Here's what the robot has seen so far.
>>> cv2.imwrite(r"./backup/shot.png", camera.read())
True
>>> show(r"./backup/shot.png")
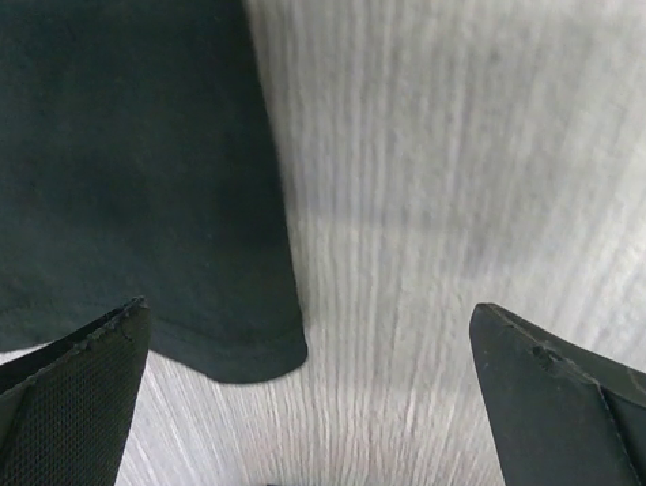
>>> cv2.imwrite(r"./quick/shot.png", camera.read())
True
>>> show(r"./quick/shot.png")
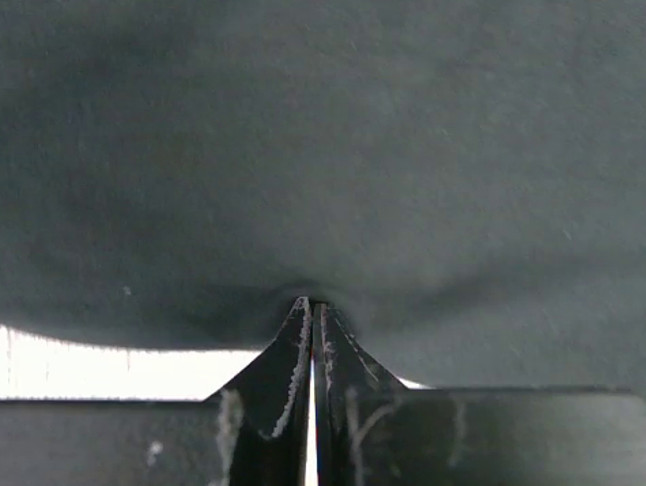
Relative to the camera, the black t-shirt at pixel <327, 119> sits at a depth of 13.7 centimetres.
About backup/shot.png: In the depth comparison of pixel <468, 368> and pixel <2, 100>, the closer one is pixel <2, 100>.
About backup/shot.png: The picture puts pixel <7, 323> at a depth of 19.2 centimetres.
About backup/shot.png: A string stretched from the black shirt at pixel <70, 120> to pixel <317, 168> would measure 6.5 centimetres.
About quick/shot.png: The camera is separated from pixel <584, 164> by 14.8 centimetres.
